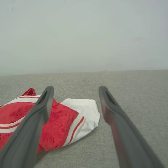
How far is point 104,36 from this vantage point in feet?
1.709

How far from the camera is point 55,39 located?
1.771 feet

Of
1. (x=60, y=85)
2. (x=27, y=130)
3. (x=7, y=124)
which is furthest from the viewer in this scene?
(x=60, y=85)

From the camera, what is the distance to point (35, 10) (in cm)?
47.0

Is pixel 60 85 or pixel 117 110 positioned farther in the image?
pixel 60 85

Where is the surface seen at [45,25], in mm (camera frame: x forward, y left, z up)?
(503, 175, 269)

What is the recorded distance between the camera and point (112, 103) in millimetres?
90

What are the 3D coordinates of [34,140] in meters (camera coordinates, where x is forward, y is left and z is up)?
(0.062, 0.028, -0.032)

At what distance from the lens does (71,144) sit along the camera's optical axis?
0.214 meters

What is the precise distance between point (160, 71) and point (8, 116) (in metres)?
0.480

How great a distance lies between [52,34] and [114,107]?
536mm

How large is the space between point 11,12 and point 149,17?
1.946 feet

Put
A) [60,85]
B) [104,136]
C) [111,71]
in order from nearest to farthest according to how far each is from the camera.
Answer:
[104,136] → [60,85] → [111,71]

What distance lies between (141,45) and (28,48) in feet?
1.814

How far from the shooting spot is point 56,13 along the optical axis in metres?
0.473

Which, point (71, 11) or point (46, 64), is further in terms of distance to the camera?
point (46, 64)

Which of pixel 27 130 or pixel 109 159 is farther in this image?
pixel 109 159

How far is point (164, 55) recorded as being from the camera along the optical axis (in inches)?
21.92

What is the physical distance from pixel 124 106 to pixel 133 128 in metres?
0.221

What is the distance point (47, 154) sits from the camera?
20.1 centimetres

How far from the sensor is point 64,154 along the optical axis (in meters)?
0.200

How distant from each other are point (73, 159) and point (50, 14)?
0.533 meters

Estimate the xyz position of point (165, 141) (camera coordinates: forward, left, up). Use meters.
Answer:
(0.212, -0.147, -0.104)
